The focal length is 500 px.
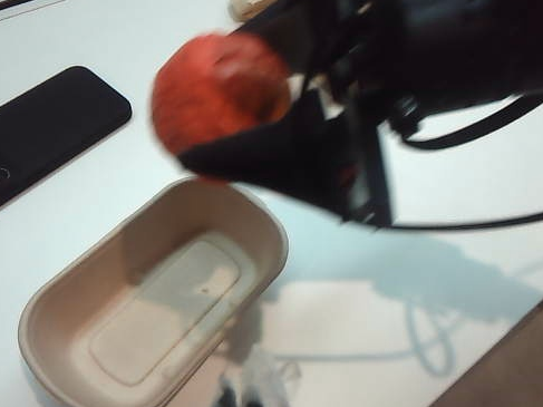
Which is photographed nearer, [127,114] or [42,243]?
[42,243]

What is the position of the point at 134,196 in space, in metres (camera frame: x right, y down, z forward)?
(-0.119, -0.006, 0.442)

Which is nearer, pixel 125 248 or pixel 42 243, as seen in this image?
pixel 125 248

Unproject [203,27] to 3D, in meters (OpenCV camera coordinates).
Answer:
(-0.075, -0.196, 0.569)

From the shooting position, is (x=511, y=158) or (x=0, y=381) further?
(x=511, y=158)

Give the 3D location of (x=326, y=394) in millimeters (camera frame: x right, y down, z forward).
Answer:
(40, 139, 369)

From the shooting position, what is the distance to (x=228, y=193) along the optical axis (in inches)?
15.79

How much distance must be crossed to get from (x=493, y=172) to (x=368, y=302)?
20.1 centimetres

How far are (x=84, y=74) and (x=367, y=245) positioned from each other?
31.6cm

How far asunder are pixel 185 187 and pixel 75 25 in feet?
0.89

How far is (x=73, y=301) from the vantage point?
0.36 m

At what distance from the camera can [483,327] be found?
408mm

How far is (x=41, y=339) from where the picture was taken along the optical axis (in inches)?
13.26

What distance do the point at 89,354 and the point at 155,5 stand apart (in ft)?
1.29

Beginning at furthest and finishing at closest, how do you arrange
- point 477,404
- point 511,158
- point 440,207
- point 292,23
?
point 477,404 → point 511,158 → point 440,207 → point 292,23

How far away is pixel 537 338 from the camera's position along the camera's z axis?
47.45 inches

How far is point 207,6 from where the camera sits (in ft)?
1.93

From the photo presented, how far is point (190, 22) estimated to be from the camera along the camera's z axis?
0.57 metres

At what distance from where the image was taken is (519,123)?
21.26 inches

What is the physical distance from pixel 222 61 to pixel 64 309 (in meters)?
0.22

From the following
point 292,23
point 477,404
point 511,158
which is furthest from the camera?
point 477,404

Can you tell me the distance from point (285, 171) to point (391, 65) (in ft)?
0.21

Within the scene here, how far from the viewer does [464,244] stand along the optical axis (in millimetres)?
449
